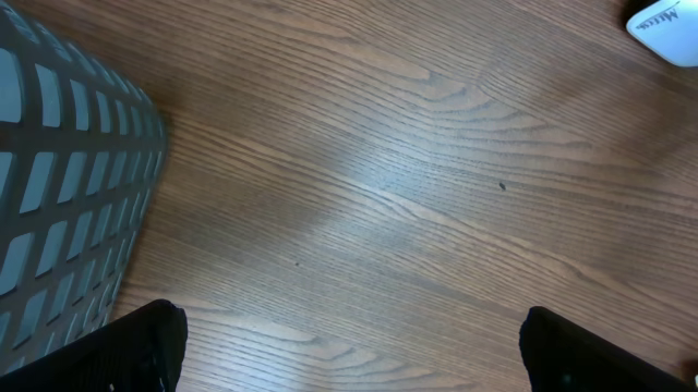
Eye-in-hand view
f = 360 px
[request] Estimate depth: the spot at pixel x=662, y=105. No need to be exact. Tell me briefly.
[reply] That's 36 centimeters.
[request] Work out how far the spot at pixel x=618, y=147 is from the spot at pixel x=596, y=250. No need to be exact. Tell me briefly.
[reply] My estimate is 11 centimeters.
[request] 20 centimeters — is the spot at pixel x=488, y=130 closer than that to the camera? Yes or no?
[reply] no
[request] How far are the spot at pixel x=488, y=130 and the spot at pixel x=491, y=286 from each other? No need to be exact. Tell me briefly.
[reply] The distance is about 16 centimeters.
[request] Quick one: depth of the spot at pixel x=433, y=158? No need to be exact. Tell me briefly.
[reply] The spot at pixel x=433, y=158 sits about 35 centimeters away.
